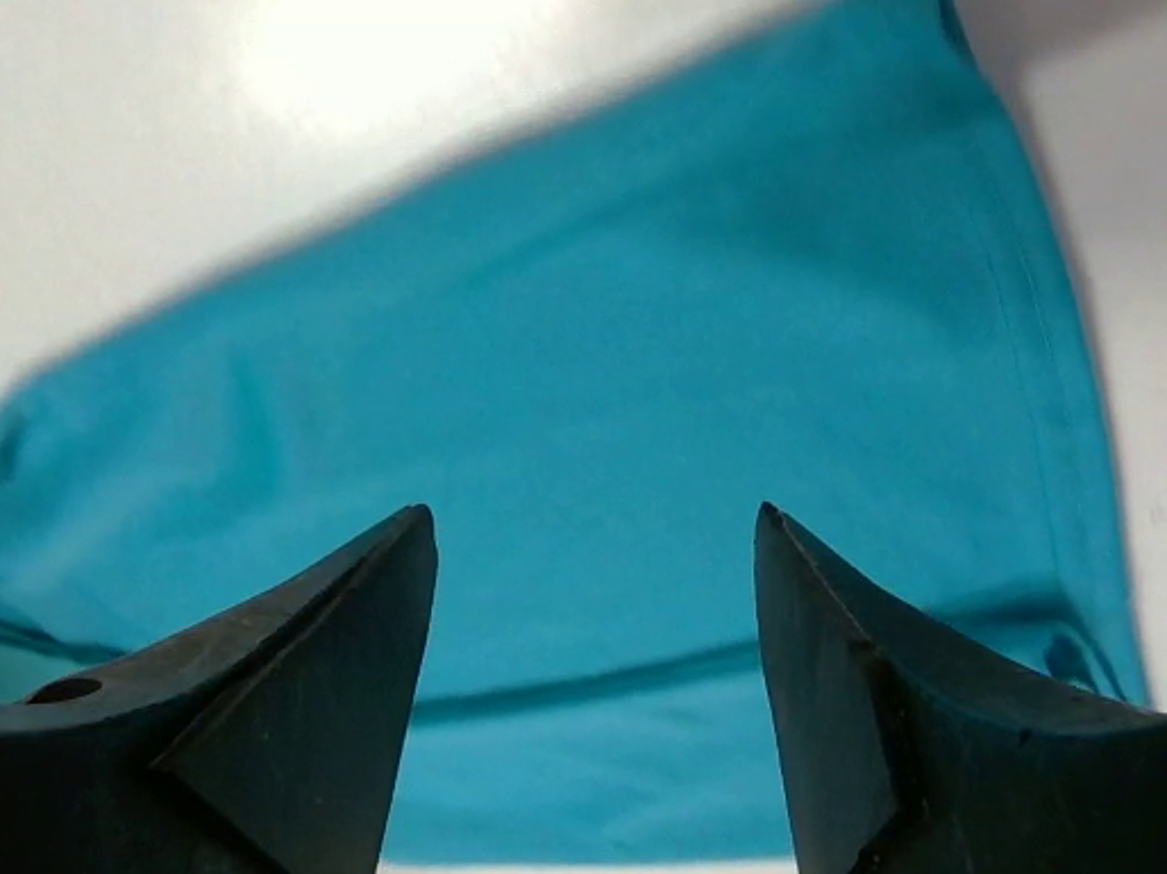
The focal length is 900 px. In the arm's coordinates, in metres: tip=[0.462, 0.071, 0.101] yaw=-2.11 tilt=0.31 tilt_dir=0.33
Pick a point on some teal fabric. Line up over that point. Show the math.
Teal fabric: at (773, 280)
Spot straight below the gripper: (685, 280)
Offset right in the picture ≈ 0.020 m
Offset up in the picture ≈ 0.002 m
Picture right, in the arm's axes = (cos(yaw), sin(yaw)) = (cos(-2.11), sin(-2.11)) = (-0.513, -0.858)
Picture up, in the arm's axes = (-sin(yaw), cos(yaw)) = (0.858, -0.513)
Move = offset right × picture right + offset up × picture up = 0.020 × (-0.513, -0.858) + 0.002 × (0.858, -0.513) = (-0.009, -0.018) m
Goal = tip + move = (0.462, 0.071) + (-0.009, -0.018) = (0.453, 0.053) m
Distance to move = √((-0.009)² + (-0.018)²) = 0.02012 m
Already lined up (within 0.02 m)? 0.02012 ≥ 0.02, so no
